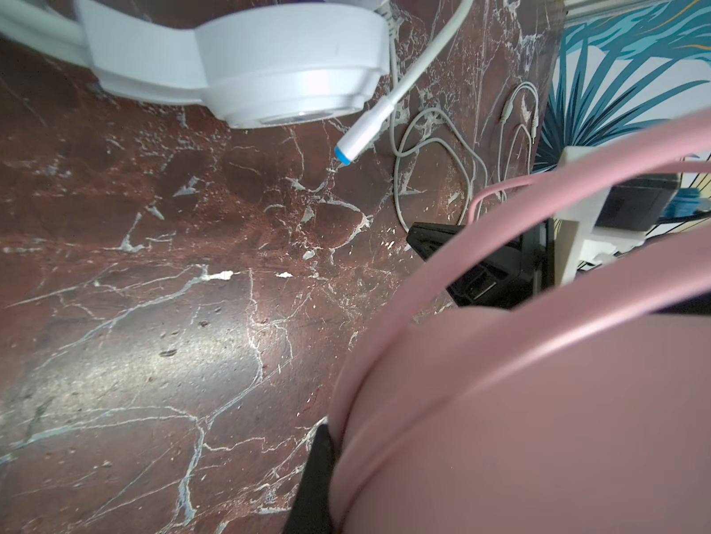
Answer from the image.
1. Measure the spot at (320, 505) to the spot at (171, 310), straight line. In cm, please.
16.1cm
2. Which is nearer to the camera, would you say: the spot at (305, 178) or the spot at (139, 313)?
the spot at (139, 313)
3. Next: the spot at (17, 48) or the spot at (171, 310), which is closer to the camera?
the spot at (17, 48)
